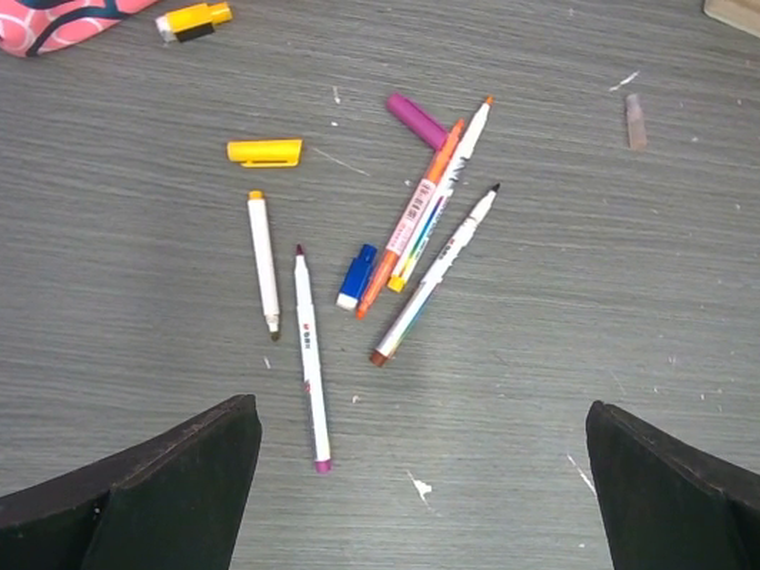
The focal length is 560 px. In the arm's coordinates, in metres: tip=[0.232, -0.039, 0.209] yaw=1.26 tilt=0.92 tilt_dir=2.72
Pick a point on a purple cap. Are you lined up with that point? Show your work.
Purple cap: at (432, 132)
Where the gripper would land, going straight down: (376, 381)
Gap right in the image ≈ 0.030 m
Gap up in the image ≈ 0.151 m
Image right, in the arm's axes = (cos(yaw), sin(yaw)) = (cos(1.26), sin(1.26)) = (0.306, 0.952)
Image up, in the arm's axes = (-sin(yaw), cos(yaw)) = (-0.952, 0.306)
Move = gap right × image right + gap up × image up = 0.030 × (0.306, 0.952) + 0.151 × (-0.952, 0.306) = (-0.135, 0.075) m
New position = tip + move = (0.232, -0.039) + (-0.135, 0.075) = (0.097, 0.036) m
Length of the move = √((-0.135)² + 0.075²) = 0.154 m
Lined up (within 0.02 m)? 0.154 ≥ 0.02, so no
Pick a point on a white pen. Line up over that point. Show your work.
White pen: at (302, 275)
Where the gripper would land, going straight down: (376, 381)
Gap right in the image ≈ -0.045 m
Gap up in the image ≈ 0.062 m
Image right, in the arm's axes = (cos(yaw), sin(yaw)) = (cos(1.26), sin(1.26)) = (0.306, 0.952)
Image up, in the arm's axes = (-sin(yaw), cos(yaw)) = (-0.952, 0.306)
Move = gap right × image right + gap up × image up = -0.045 × (0.306, 0.952) + 0.062 × (-0.952, 0.306) = (-0.073, -0.024) m
New position = tip + move = (0.232, -0.039) + (-0.073, -0.024) = (0.159, -0.063) m
Length of the move = √((-0.073)² + (-0.024)²) = 0.077 m
Lined up before the move (within 0.02 m)? 0.077 ≥ 0.02, so no
